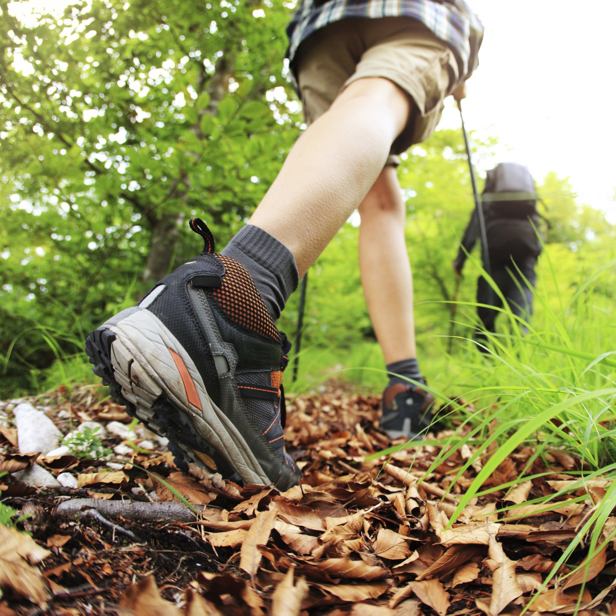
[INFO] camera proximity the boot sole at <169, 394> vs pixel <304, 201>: The boot sole at <169, 394>
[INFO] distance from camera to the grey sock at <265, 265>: 68.7 centimeters
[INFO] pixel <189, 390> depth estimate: 61.0 centimeters
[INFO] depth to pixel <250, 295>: 66.0 centimeters
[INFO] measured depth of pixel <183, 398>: 60.8 centimeters
